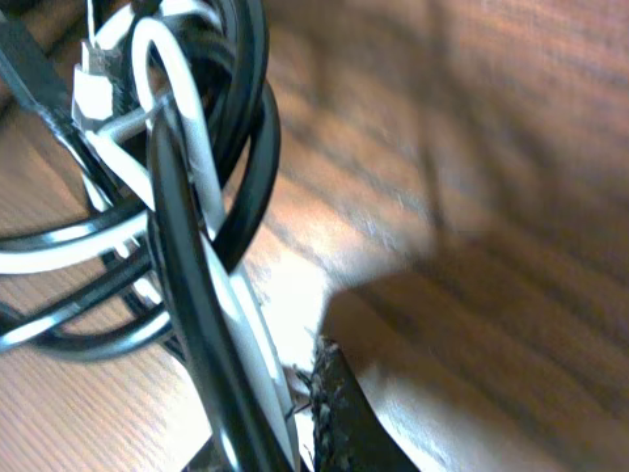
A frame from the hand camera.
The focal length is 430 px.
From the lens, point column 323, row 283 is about 0.108 meters away.
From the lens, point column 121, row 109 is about 0.098 meters away.
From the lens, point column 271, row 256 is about 0.113 meters away.
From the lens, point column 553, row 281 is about 0.091 meters away.
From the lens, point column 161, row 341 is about 0.124 meters away.
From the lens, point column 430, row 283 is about 0.099 meters away.
